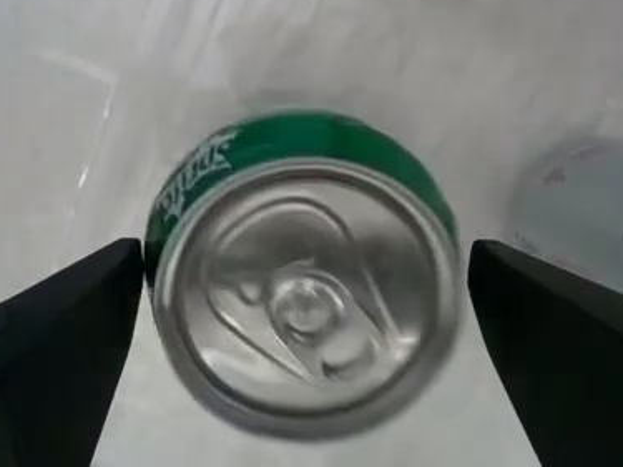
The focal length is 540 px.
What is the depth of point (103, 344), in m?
0.087
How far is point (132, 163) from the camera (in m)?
0.216
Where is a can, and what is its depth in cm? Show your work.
Location: (303, 248)
Edges: (150, 283), (455, 267)
Size in pixels = sqrt((455 - 150)^2 + (283 - 267)^2) = 305 px
Physical size: about 5.4 cm
Depth = focal length * physical size / size in pixels = 540 * 5.4 / 305 = 9.6 cm
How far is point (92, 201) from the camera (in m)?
0.220
